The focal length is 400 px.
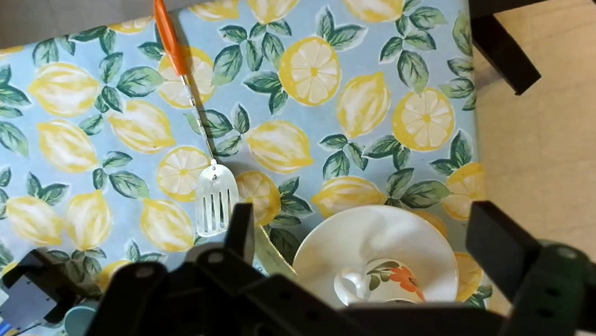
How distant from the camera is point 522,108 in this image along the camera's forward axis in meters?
1.249

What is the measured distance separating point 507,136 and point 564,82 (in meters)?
0.219

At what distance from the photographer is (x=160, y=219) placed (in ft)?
1.790

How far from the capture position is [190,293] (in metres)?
0.110

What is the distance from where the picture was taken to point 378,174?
0.515 metres

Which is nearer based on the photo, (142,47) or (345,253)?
(142,47)

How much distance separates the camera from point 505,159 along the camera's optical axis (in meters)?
1.294

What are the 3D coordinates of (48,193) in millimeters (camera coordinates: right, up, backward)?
(-343, -34, -542)

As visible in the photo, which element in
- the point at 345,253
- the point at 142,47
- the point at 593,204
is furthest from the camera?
the point at 593,204

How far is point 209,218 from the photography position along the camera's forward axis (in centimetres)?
51.5

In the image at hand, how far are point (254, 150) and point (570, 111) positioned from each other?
115.8cm

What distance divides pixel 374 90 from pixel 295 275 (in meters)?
0.254

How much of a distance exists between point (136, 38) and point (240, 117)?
0.517ft

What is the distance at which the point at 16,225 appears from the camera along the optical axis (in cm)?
55.6

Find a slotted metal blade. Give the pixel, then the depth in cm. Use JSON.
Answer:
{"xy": [217, 199], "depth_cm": 51.2}

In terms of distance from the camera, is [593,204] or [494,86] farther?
[593,204]

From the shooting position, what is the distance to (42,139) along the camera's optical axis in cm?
52.3

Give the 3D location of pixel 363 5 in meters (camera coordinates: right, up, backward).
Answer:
(0.076, 0.187, -0.464)
